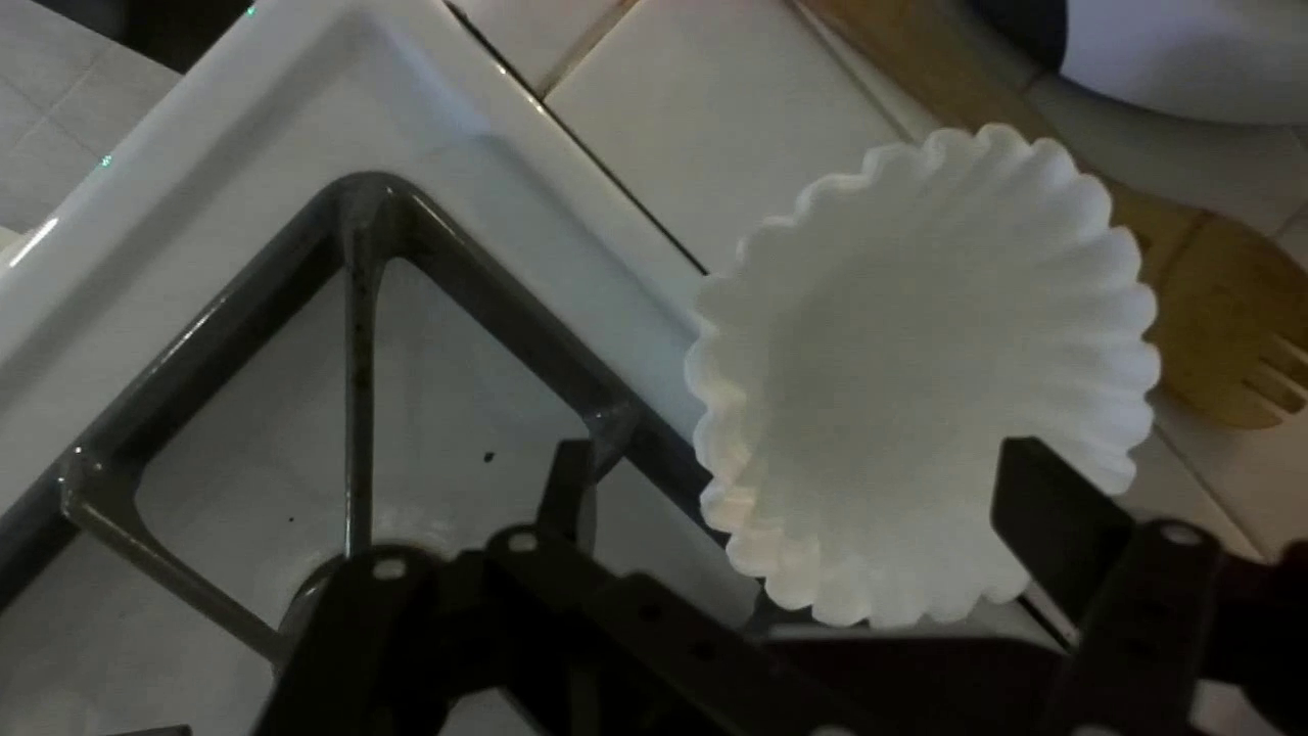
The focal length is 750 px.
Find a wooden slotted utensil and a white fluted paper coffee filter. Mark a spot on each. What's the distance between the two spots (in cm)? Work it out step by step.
Wooden slotted utensil: at (1226, 317), depth ≈ 28.2 cm
White fluted paper coffee filter: at (919, 347), depth ≈ 27.1 cm
Offset across the image ≈ 12.0 cm
Depth offset = 28.2 − 27.1 = 1.1 cm
Total distance = √(offset across the image² + depth offset²) = √(12.0² + 1.1²) = 12.1 cm
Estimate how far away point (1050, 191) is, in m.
0.22
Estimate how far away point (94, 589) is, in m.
0.27
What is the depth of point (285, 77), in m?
0.22
